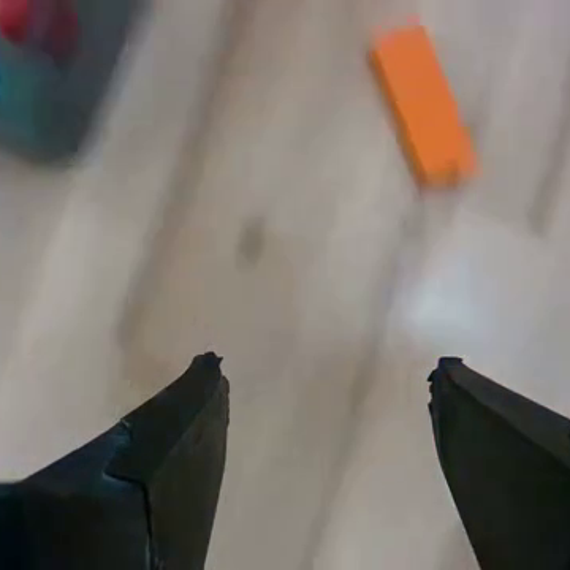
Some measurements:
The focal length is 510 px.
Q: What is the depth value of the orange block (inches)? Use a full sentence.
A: From the lens, the orange block is about 9.1 inches away.
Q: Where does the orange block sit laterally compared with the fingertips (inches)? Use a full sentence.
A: Compared with the fingertips, the orange block sits off to the side by 1.8 inches to the right.
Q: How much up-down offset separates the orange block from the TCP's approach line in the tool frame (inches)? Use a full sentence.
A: The end-effector-frame vertical offset from the gripper line to the orange block comes out to 2.8 inches up.
